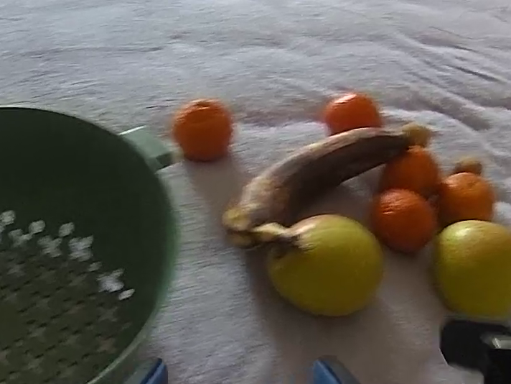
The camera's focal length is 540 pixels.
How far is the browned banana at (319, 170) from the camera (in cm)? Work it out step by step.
Physical span ≈ 3.4 cm
Edge pixels: (305, 146), (331, 189)
Span in the image = sqrt((331 - 305)^2 + (189 - 146)^2) = 50 px
Depth = focal length * physical span / span in the image = 540 * 3.4 / 50 = 36.7 cm
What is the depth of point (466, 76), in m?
0.535
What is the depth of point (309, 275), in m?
0.299
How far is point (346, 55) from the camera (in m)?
0.515
